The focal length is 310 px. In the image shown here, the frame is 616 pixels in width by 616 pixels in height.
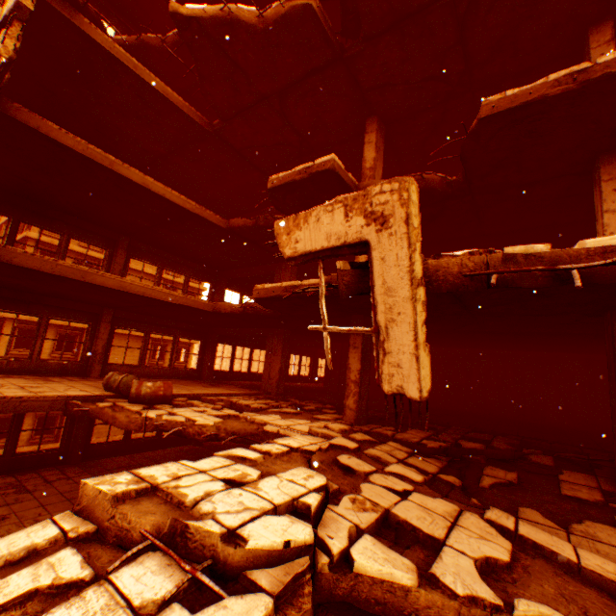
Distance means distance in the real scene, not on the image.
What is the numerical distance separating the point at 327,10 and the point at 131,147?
324 inches

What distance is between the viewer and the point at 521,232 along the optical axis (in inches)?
355

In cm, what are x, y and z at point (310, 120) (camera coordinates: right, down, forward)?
(8, -585, 963)

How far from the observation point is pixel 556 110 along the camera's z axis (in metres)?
5.08

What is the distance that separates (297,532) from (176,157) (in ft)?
43.6

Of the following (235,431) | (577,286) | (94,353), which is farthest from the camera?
(94,353)

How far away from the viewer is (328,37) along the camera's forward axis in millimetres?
7141

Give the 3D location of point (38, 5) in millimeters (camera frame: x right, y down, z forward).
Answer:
(-6162, -6933, 7055)

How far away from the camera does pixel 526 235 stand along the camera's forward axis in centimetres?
916

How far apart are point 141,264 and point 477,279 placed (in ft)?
105

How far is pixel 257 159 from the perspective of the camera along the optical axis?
38.2ft

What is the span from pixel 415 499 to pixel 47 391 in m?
8.27

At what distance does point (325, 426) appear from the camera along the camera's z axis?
20.8 ft

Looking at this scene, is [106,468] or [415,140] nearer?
[415,140]

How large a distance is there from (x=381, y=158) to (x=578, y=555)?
937 centimetres

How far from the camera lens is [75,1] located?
7285 mm

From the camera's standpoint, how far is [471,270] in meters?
2.86

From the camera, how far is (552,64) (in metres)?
7.25

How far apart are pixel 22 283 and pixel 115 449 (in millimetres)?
7304

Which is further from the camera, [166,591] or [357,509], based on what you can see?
[357,509]

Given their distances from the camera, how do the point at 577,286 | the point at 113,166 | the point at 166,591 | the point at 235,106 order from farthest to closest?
the point at 235,106, the point at 113,166, the point at 577,286, the point at 166,591

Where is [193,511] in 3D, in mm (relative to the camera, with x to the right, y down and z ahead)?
(-987, 1762, 2666)

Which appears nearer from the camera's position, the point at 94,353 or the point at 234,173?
the point at 94,353
